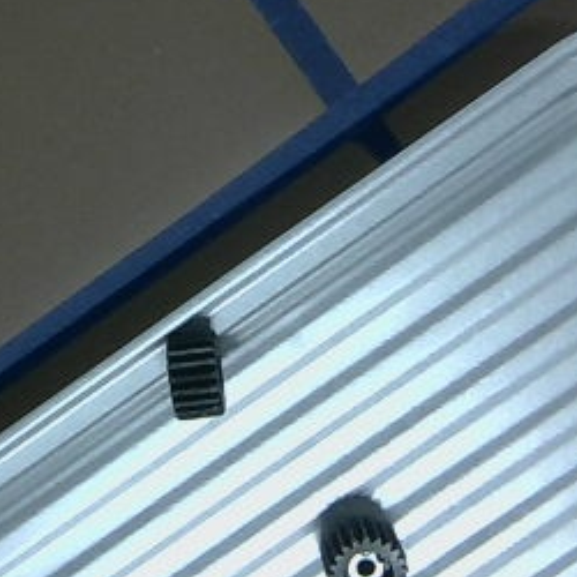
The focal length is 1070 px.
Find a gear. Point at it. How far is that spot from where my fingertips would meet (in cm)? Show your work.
Where the fingertips would meet: at (291, 544), depth ≈ 16.0 cm
Gear: at (361, 552), depth ≈ 27.7 cm
Forward = object depth - fingertip depth = 27.7 - 16.0 = 11.7 cm
Right of the fingertips ≈ 2.6 cm
Down from the fingertips ≈ 4.7 cm
Distance = sqrt(forward^2 + right^2 + down^2) = sqrt(11.7^2 + 2.6^2 + 4.7^2) = 12.9 cm
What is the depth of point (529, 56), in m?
0.274
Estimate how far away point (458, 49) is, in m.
0.272
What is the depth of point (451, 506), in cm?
28.8
